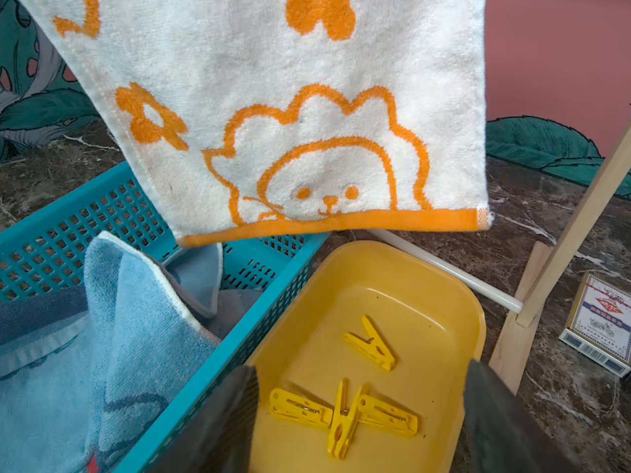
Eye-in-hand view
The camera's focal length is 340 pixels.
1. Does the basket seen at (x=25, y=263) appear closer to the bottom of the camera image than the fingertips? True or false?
False.
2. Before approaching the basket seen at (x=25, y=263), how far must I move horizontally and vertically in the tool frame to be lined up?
Left: 32.0 cm; down: 11.8 cm.
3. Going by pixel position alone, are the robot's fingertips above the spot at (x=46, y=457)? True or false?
True.
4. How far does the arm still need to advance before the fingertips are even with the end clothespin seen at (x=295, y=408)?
Roughly 11.7 cm.
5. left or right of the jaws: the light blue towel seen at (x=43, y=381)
Left.
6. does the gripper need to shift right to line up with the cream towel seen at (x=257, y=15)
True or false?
False.
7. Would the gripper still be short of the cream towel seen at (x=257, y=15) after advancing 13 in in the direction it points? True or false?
False.
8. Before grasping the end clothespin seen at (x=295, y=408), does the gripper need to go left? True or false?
True.
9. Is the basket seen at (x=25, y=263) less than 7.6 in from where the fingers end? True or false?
False.
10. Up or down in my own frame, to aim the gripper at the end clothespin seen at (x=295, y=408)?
Down.
